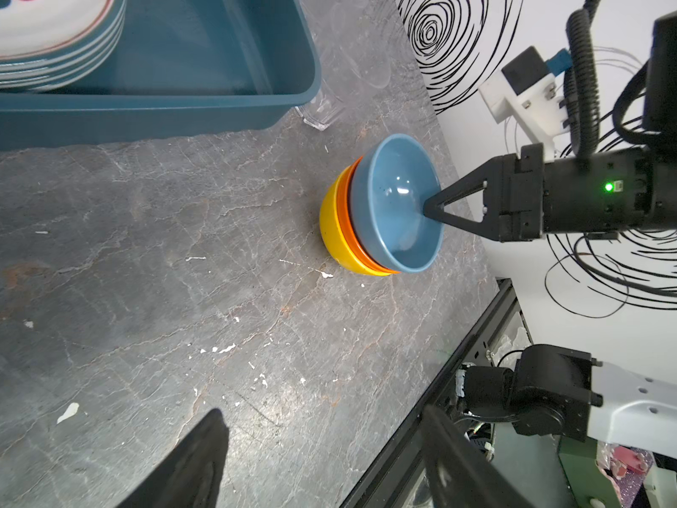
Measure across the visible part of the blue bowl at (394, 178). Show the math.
Actual span ≈ 11.3 cm
Opposite edges: (391, 135), (399, 271)
Apparent span = √((399 − 391)² + (271 − 135)²) = 136 px
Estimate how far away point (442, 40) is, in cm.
58.0
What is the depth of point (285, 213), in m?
0.297
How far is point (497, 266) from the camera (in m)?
0.626
